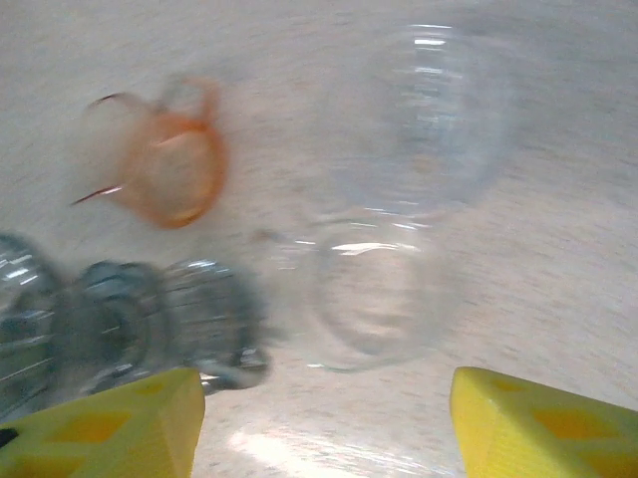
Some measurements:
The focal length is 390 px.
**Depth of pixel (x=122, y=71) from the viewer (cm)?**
~40.8 cm

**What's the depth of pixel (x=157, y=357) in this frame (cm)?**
~23.3 cm

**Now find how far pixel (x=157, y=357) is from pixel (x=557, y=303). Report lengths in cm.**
~25.1 cm

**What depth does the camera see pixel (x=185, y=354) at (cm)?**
~24.0 cm

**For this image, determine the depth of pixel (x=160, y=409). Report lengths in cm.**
~7.2 cm

